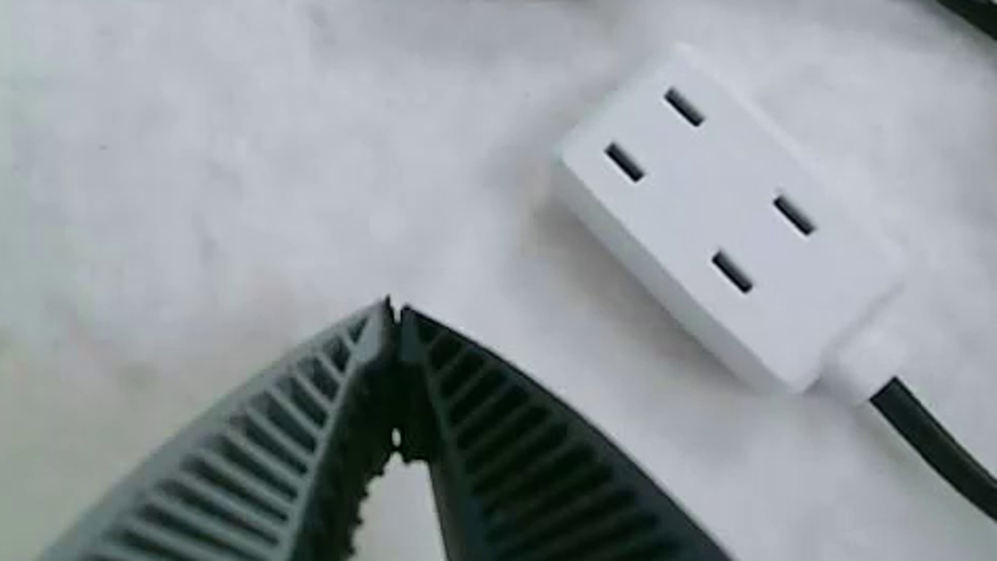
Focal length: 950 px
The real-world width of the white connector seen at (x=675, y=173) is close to 0.03 m.
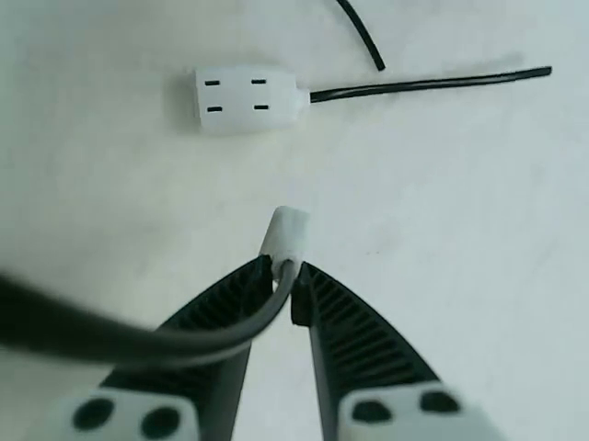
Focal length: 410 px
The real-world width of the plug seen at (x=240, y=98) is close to 0.03 m.
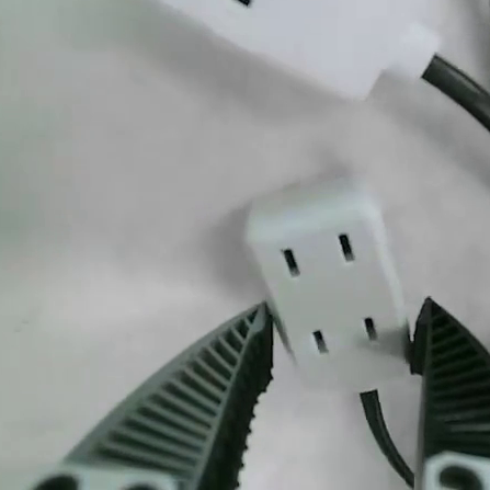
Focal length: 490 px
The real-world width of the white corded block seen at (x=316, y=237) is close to 0.03 m.
